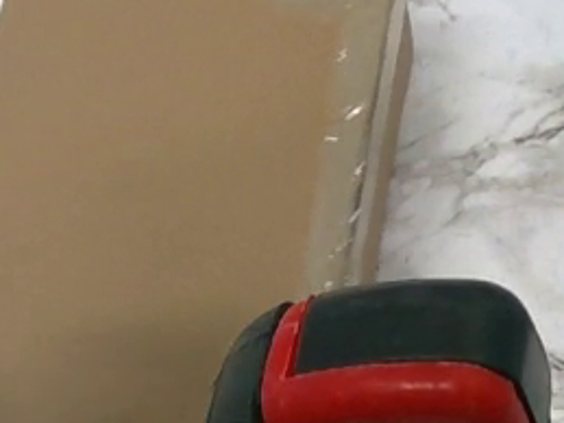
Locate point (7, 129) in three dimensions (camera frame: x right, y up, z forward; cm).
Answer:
(-11.9, 3.4, 41.7)

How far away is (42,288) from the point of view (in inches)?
15.25

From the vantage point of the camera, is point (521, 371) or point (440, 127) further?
point (440, 127)

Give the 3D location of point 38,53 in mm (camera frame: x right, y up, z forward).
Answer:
(-106, 69, 426)

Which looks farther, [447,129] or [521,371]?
[447,129]

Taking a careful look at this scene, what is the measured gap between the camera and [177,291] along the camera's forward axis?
1.214 feet

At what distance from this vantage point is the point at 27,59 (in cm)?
42.6

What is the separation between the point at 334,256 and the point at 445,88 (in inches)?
5.09

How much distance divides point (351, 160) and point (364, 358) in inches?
11.32

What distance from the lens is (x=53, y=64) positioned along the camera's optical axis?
42.2cm

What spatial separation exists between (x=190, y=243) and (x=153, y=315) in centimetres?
3.4

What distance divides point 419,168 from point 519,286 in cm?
7.8

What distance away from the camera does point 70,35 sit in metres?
0.42

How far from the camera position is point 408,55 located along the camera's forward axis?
16.62 inches

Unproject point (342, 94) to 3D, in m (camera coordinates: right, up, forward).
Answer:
(0.027, 0.049, 0.378)

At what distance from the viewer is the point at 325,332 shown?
0.09 meters

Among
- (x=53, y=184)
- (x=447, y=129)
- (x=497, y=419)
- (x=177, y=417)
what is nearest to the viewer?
(x=497, y=419)

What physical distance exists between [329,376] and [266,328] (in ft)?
0.04

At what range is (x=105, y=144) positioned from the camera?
401 mm

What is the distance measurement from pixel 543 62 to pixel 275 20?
0.443ft

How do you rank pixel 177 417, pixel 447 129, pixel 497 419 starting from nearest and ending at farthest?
1. pixel 497 419
2. pixel 177 417
3. pixel 447 129

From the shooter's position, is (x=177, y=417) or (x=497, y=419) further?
(x=177, y=417)

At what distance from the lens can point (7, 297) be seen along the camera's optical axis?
39.0cm
